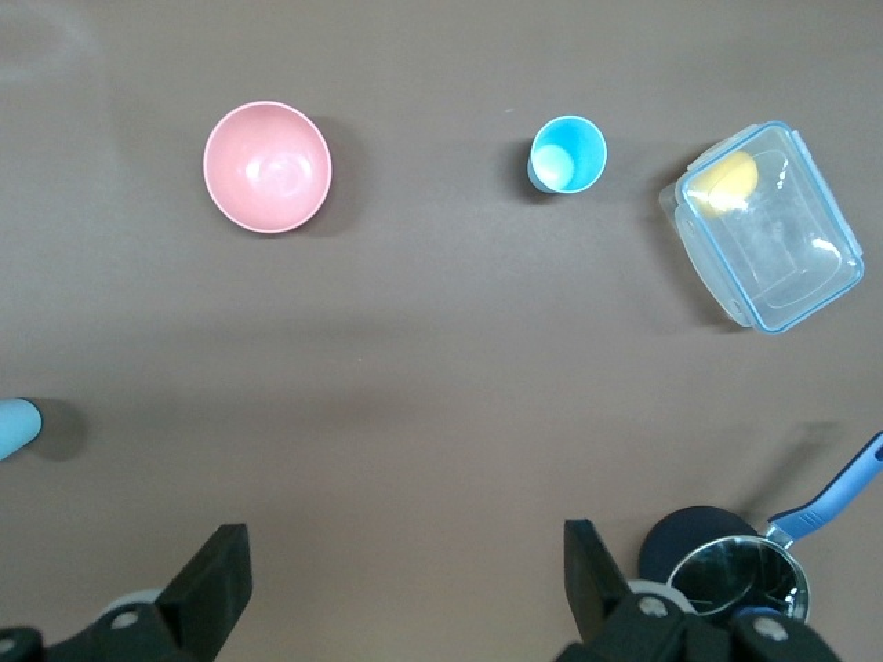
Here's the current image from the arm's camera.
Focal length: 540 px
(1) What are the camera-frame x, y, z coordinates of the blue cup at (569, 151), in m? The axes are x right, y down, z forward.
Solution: (0.142, -0.207, 0.606)
